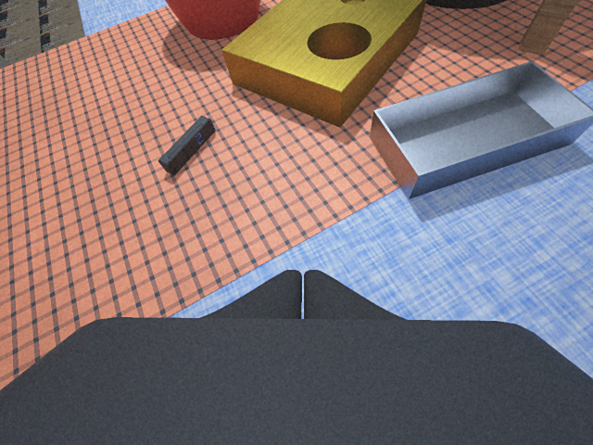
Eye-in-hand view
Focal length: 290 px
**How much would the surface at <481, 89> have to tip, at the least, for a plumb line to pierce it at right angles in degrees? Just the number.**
90

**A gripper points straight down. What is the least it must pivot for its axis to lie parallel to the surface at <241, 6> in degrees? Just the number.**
15

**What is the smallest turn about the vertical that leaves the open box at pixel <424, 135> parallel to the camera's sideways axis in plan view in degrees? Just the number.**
18

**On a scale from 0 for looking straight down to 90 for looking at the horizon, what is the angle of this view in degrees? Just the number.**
29

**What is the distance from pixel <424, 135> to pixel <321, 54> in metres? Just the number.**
0.127

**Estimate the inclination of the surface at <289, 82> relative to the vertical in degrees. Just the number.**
0

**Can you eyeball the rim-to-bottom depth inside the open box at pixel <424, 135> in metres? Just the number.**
0.024

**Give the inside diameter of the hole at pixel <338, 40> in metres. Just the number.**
0.052

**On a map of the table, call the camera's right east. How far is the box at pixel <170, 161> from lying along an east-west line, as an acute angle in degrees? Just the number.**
60

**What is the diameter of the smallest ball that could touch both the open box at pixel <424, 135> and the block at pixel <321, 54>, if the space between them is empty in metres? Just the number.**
0.025

